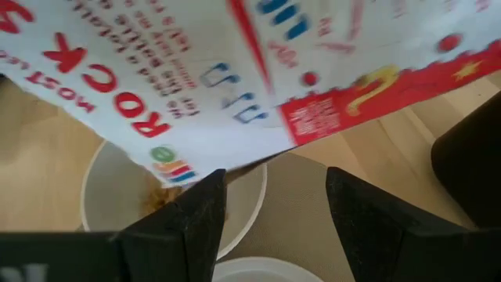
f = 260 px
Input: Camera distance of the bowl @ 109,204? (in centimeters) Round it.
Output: 22 centimetres, roughly.
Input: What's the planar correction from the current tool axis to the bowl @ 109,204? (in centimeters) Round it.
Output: 13 centimetres left and 8 centimetres down, then it's aligned.
